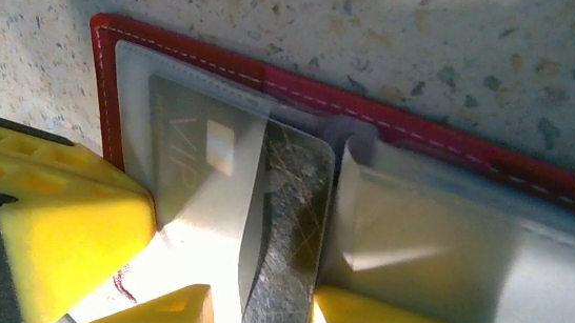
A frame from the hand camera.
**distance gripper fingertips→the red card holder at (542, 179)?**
approx. 6.1 centimetres

